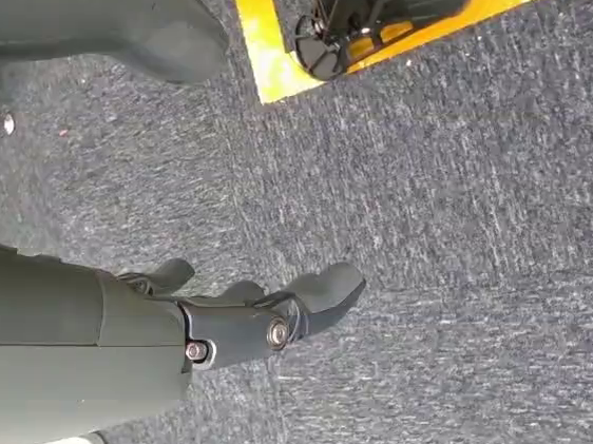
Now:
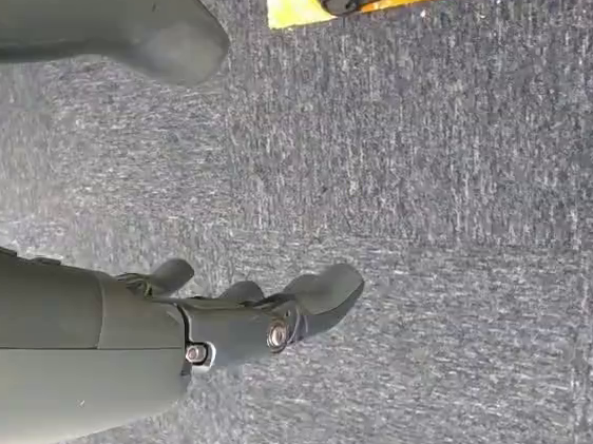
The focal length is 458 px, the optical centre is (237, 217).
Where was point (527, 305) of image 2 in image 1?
out of view
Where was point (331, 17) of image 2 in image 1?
[320, 83]
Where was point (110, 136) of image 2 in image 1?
[120, 236]
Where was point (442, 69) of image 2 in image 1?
[440, 109]
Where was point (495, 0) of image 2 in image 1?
[476, 37]
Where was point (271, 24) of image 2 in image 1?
[263, 101]
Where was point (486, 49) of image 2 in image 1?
[480, 82]
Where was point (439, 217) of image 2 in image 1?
[475, 256]
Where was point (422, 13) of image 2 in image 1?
[407, 62]
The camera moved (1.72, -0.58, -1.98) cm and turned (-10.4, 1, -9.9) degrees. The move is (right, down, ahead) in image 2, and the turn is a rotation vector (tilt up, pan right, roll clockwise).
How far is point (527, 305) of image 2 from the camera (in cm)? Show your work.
Match in image 1: out of view, so can't triangulate
Estimated depth ≈ 53.8 cm
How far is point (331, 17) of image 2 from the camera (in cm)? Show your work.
Match in image 1: (320, 83)
Lens distortion: small
With the camera's turn undone = (320, 83) rotated by (10.4, -1, 9.9) degrees = (348, 5)
Parallax in x = 348 − 331 = 17 px
Pixels from centre = 348 − 237 = 111 px
Depth = (focal length × move right − pixels from centre × move ahead) / parallax = (458 × 1.72 − 111 × (-1.98)) / 17 = (787.76 − (-219.78)) / 17 = 1007.54 / 17 = 59.3 cm
